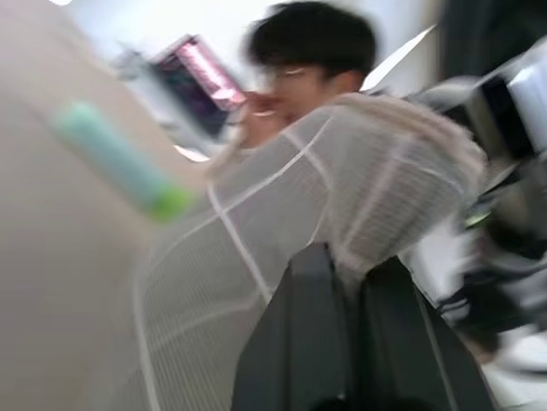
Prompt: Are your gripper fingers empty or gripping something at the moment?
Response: They are gripping some pale, see-through fabric.

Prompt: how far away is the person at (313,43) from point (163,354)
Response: 78.9 cm

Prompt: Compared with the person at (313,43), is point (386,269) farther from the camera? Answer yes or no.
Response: no

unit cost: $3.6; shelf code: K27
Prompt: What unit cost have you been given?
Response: $3.6

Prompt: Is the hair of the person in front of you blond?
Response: No, the person's hair is black.

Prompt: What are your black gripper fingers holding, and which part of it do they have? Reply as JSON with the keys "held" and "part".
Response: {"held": "mesh bag", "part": "gathered fabric near one end"}

